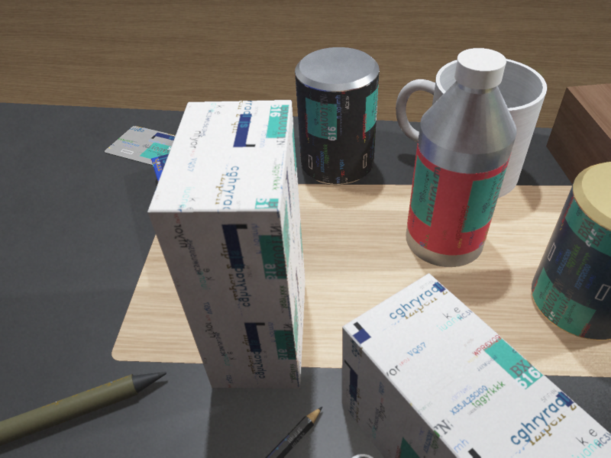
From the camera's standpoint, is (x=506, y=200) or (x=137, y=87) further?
(x=137, y=87)

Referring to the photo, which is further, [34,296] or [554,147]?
[554,147]

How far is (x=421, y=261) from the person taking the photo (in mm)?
431

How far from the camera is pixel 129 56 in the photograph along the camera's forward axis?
93.75 inches

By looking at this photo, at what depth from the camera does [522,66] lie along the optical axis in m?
0.459

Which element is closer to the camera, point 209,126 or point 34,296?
point 209,126

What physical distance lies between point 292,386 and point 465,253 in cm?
17.5

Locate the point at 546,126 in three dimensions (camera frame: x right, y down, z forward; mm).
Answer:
(863, -368, 1844)

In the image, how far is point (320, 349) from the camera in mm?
377

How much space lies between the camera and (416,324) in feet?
0.918

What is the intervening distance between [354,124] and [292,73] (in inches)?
72.38

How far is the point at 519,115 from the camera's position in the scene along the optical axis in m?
0.417

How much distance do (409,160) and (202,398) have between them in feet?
1.020

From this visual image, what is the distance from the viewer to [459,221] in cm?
38.8

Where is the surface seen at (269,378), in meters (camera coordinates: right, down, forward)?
(-0.024, 0.100, 0.346)

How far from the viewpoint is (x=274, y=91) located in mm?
2104

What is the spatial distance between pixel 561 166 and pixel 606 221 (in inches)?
8.73
